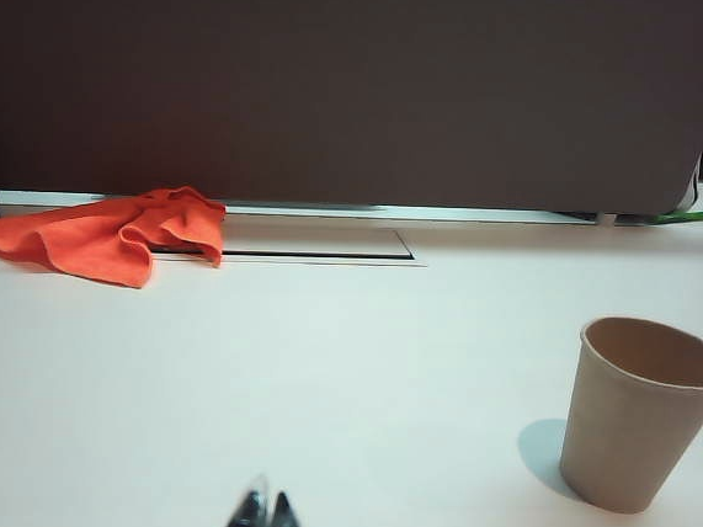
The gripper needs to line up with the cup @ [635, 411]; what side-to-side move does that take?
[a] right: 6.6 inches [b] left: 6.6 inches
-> a
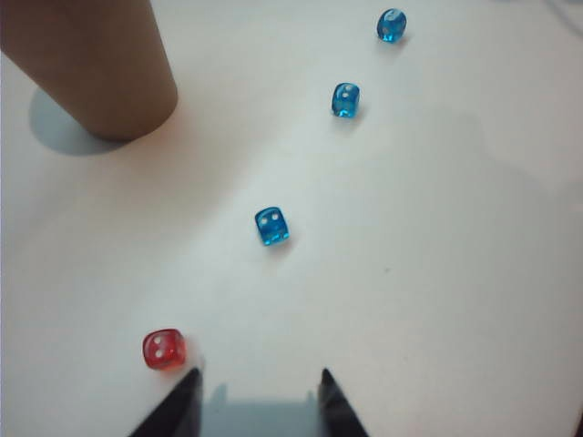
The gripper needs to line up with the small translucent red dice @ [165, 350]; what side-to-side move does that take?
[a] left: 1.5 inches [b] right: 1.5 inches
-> a
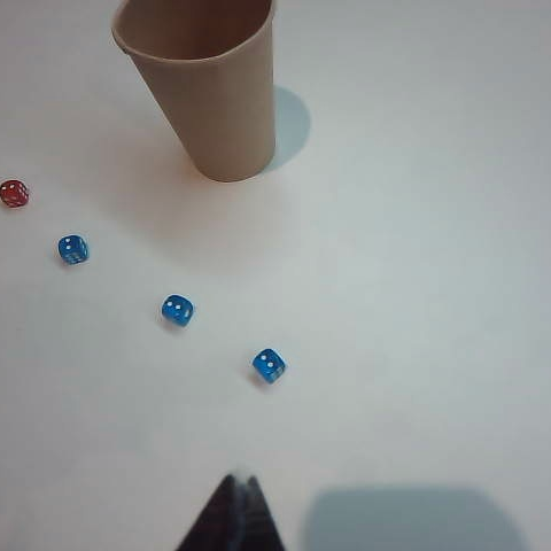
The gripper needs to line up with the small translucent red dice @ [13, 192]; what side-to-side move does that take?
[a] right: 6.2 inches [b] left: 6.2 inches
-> b
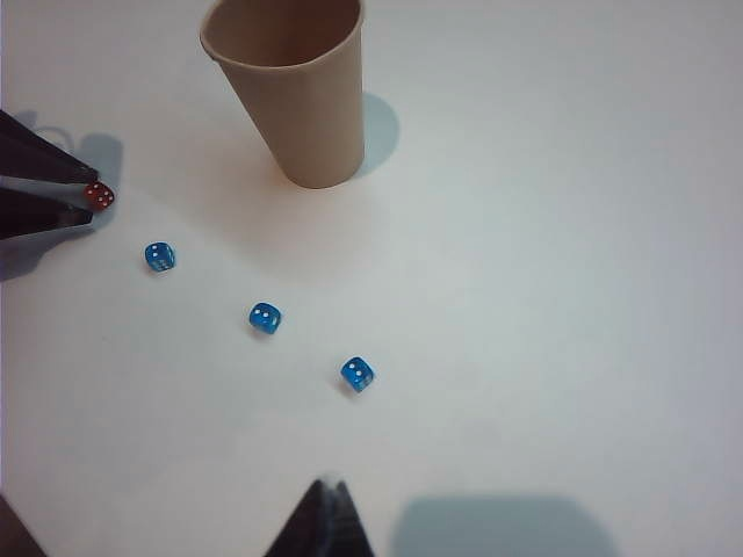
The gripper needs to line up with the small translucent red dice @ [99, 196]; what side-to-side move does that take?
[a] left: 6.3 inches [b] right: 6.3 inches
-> a
